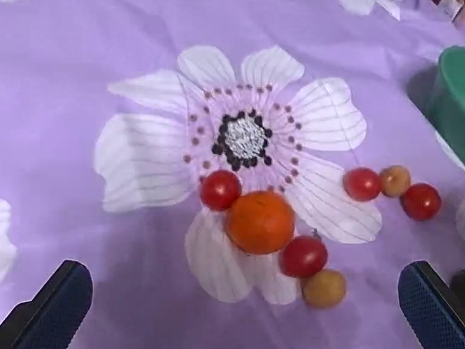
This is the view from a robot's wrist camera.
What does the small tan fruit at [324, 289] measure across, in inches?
Around 1.1 in, I'd say.

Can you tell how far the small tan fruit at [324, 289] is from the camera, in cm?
20.8 cm, roughly.

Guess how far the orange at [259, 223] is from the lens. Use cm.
Estimated at 21.8 cm.

